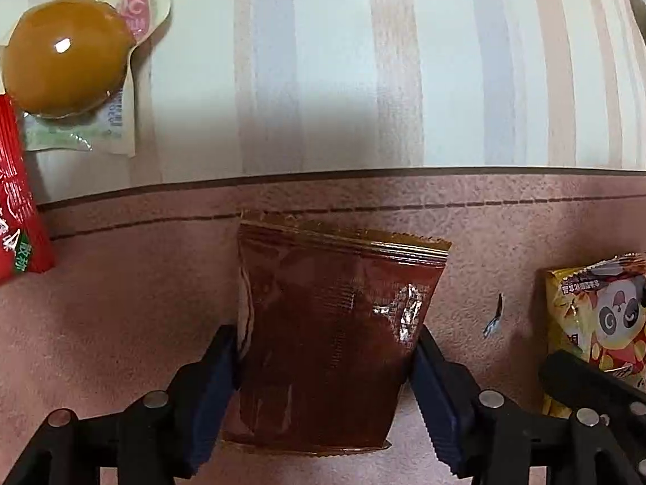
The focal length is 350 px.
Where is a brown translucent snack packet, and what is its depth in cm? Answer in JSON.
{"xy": [336, 337], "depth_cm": 9.6}
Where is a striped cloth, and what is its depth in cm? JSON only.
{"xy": [319, 26], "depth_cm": 9.7}
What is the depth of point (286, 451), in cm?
9.8
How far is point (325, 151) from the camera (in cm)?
10.7
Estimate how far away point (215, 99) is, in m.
0.100
